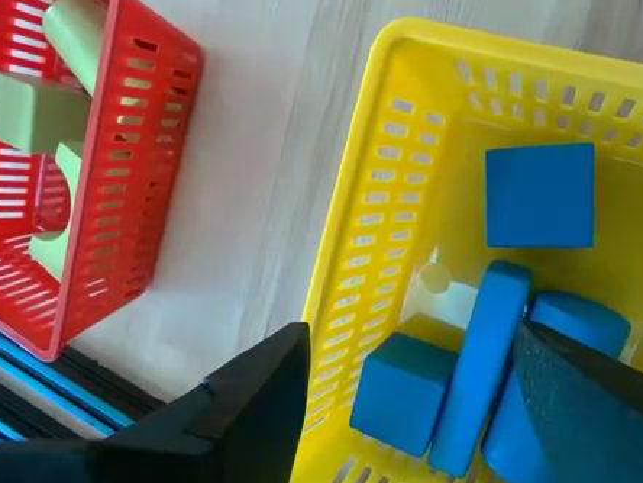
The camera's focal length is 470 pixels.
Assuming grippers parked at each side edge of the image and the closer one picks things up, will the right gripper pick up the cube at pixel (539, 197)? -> Yes.
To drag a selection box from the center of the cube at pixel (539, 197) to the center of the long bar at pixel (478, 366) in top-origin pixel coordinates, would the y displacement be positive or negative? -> Positive.
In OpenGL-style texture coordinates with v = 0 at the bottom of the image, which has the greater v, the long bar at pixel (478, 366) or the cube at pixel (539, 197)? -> The cube.
